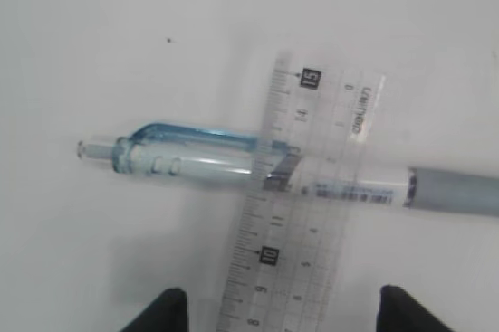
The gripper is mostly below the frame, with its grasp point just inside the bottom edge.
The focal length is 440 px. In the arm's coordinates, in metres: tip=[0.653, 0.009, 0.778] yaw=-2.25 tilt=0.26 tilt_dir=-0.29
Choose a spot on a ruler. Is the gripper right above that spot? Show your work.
Ruler: at (283, 272)
Spot straight below the gripper: (285, 304)
Gap right in the image ≈ -0.001 m
Gap up in the image ≈ 0.009 m
Image right, in the arm's axes = (cos(yaw), sin(yaw)) = (cos(-2.25), sin(-2.25)) = (-0.628, -0.778)
Image up, in the arm's axes = (-sin(yaw), cos(yaw)) = (0.778, -0.628)
Move = gap right × image right + gap up × image up = -0.001 × (-0.628, -0.778) + 0.009 × (0.778, -0.628) = (0.008, -0.005) m
Target = tip + move = (0.653, 0.009) + (0.008, -0.005) = (0.661, 0.004) m
Distance to move = √(0.008² + (-0.005)²) = 0.009 m
Lined up (within 0.02 m)? 0.009 < 0.02, so yes
